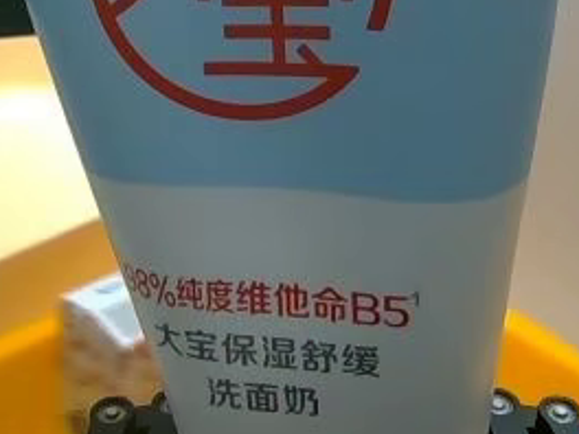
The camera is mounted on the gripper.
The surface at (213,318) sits 11.4 centimeters from the camera.
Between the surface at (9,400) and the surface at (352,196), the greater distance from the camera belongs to the surface at (9,400).
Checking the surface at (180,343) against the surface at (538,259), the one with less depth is the surface at (180,343).
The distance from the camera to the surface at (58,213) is 52.1 centimeters.
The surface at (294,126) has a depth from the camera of 9.7 centimeters.
